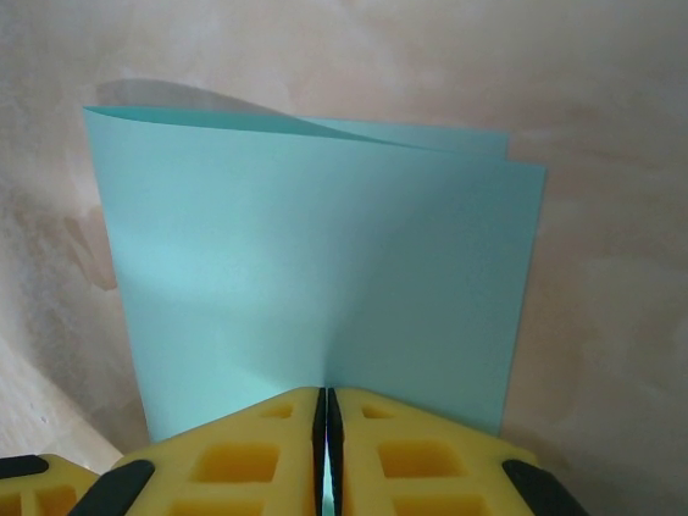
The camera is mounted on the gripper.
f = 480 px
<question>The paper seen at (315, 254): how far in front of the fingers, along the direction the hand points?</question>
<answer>0.6 centimetres</answer>
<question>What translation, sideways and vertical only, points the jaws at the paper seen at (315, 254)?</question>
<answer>left: 0.3 centimetres, then up: 3.1 centimetres</answer>
